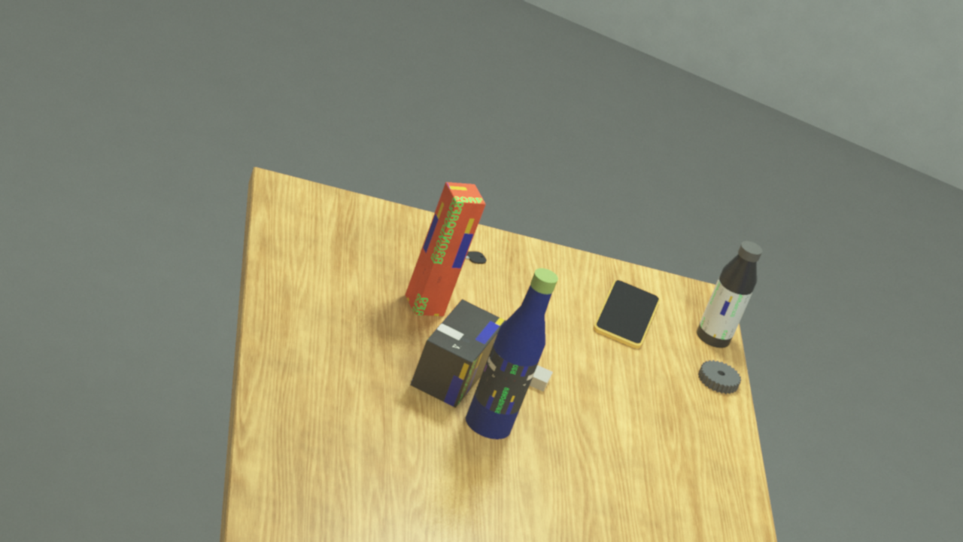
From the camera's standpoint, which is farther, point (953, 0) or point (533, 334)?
point (953, 0)

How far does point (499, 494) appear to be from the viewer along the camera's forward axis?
356.3cm

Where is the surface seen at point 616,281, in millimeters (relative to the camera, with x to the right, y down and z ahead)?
(185, 14, 4042)

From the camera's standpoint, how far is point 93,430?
4.86 m

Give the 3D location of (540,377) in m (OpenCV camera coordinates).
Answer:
(0.075, 0.136, 3.775)

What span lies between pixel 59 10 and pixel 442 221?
2.37 meters

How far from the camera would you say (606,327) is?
3935mm

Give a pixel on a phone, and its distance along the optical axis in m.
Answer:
(627, 314), 3.980 m

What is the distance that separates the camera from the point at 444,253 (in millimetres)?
3783

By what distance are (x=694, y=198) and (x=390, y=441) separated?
8.642 ft

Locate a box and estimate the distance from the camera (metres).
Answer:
[445,249], 3.780 metres

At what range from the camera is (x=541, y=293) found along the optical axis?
3557 millimetres

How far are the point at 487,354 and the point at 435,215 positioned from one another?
20.0 centimetres

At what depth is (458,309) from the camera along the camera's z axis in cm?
373.9

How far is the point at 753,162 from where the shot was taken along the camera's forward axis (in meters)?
6.34

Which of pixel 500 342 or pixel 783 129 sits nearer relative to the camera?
pixel 500 342

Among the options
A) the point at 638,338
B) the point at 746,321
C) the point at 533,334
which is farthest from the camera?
the point at 746,321

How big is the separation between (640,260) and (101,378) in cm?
131.5

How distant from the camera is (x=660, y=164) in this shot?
620.9cm
